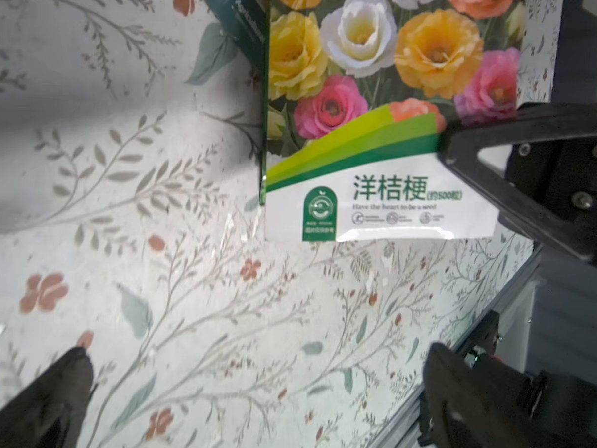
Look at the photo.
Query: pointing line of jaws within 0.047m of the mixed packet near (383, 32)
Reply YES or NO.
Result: NO.
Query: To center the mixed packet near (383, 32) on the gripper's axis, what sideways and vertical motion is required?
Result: The gripper should go 0.057m to the right and 0.074m up.
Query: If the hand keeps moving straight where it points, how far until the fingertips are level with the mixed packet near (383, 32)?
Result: Roughly 0.091m ahead of the tips.
